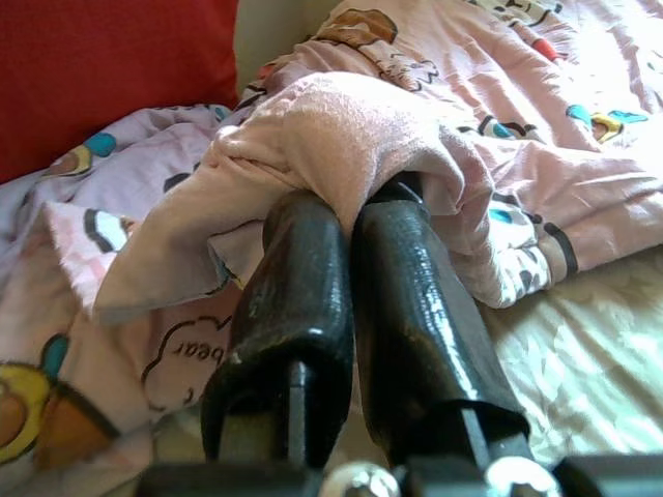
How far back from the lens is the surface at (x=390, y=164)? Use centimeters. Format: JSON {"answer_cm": 7.9}
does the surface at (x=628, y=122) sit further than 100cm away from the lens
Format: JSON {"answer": false}
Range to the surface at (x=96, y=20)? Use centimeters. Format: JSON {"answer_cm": 44.6}
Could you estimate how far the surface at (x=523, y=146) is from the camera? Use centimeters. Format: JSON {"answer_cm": 49.2}
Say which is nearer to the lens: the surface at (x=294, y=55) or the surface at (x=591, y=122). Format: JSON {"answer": "surface at (x=591, y=122)"}
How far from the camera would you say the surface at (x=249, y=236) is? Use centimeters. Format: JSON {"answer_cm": 11.1}
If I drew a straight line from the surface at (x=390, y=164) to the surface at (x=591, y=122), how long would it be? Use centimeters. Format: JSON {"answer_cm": 59.3}
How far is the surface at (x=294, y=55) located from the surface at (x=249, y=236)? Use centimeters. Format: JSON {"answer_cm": 76.9}
